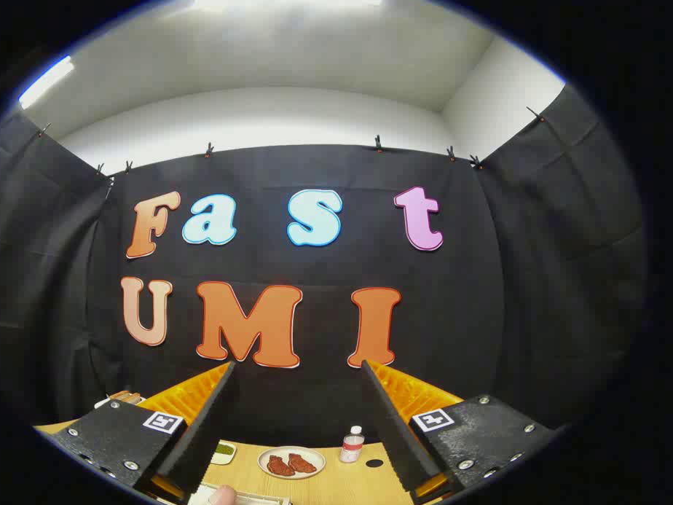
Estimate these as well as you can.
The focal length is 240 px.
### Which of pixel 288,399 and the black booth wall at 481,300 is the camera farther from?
It's the black booth wall at 481,300.

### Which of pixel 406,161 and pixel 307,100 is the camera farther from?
It's pixel 307,100.

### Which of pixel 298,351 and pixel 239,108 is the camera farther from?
It's pixel 239,108.

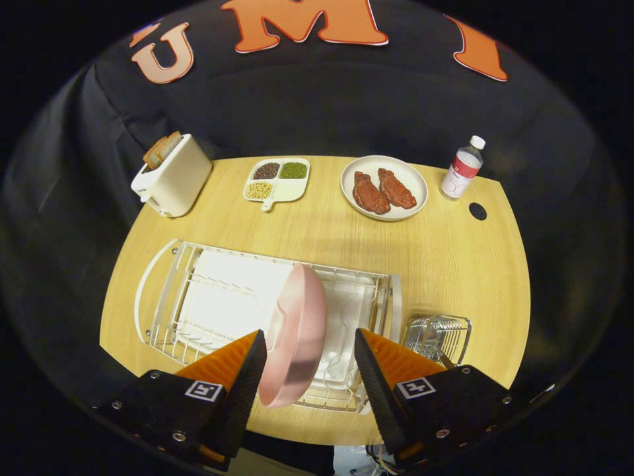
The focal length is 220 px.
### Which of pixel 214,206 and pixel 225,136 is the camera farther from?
It's pixel 225,136.

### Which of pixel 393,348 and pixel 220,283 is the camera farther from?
It's pixel 220,283.

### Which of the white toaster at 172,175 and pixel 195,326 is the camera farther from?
It's the white toaster at 172,175.

